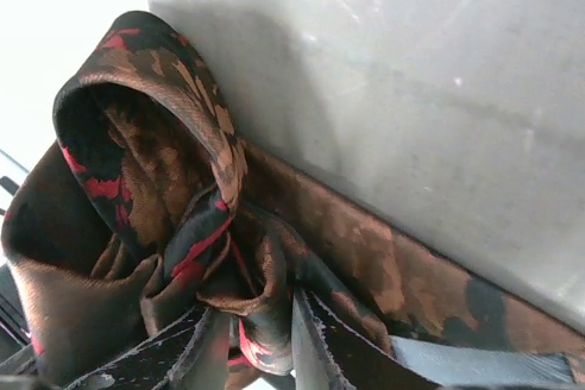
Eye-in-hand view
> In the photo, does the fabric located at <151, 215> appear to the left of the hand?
Yes
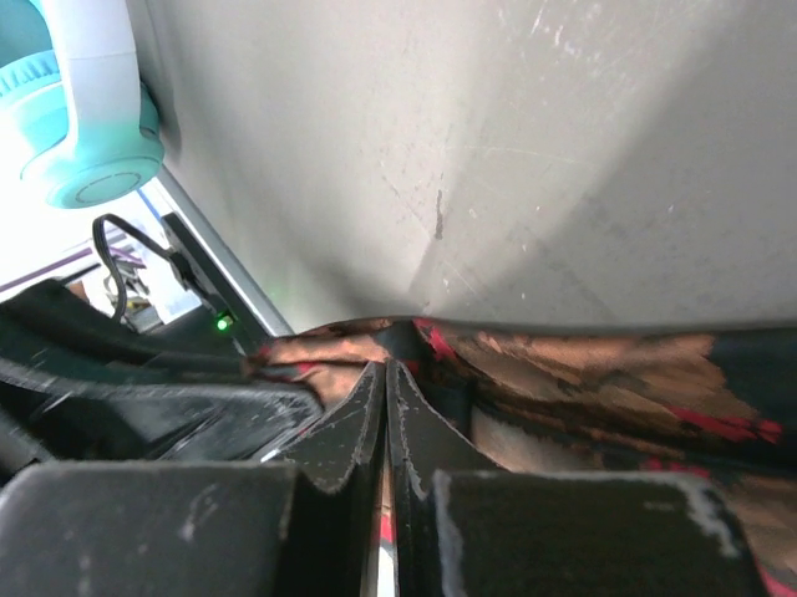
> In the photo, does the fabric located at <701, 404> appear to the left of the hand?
No
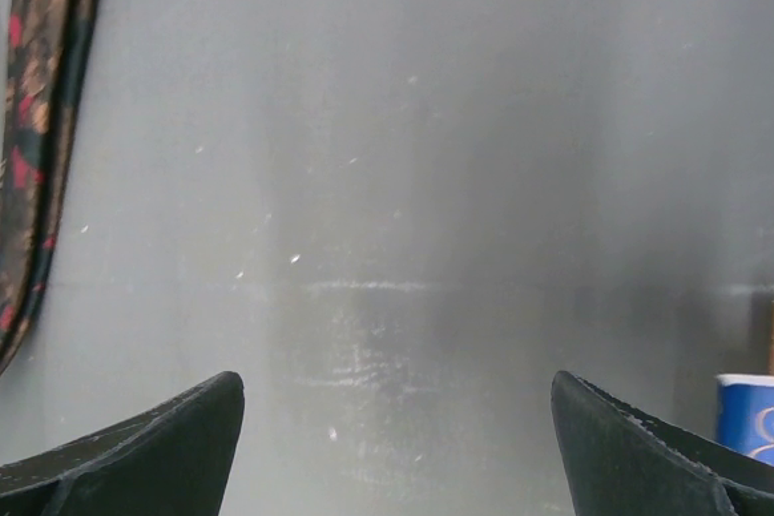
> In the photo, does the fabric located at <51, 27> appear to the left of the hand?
Yes
